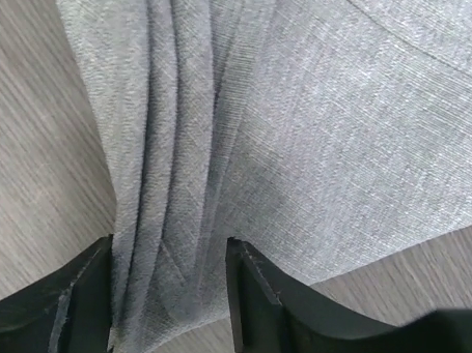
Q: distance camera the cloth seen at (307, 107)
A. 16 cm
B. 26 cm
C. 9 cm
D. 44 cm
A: A
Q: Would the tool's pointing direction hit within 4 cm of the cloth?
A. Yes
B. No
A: B
